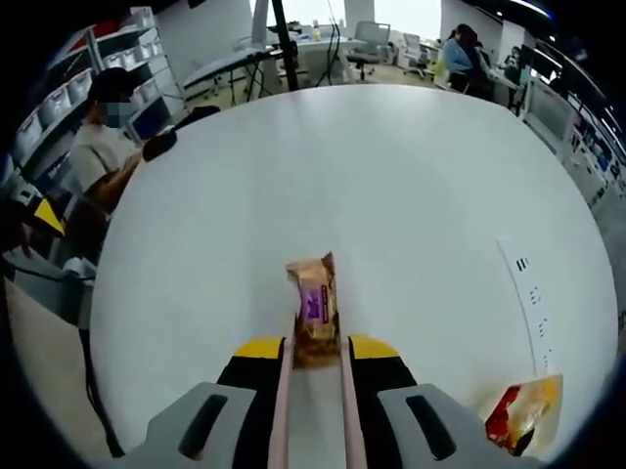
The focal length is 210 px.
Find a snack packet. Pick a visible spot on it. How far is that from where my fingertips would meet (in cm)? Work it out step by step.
Where the fingertips would meet: pixel (333, 326), depth ≈ 12.8 cm
Snack packet: pixel (316, 347), depth ≈ 13.1 cm
Ahead = object depth - fingertip depth = 13.1 - 12.8 = 0.3 cm
Right of the fingertips ≈ -1.1 cm
Down from the fingertips ≈ 1.8 cm
Distance = sqrt(ahead^2 + right^2 + down^2) = sqrt(0.3^2 + (-1.1)^2 + 1.8^2) = 2.1 cm
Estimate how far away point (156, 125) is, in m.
1.938
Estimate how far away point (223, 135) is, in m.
0.308
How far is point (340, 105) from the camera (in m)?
0.322
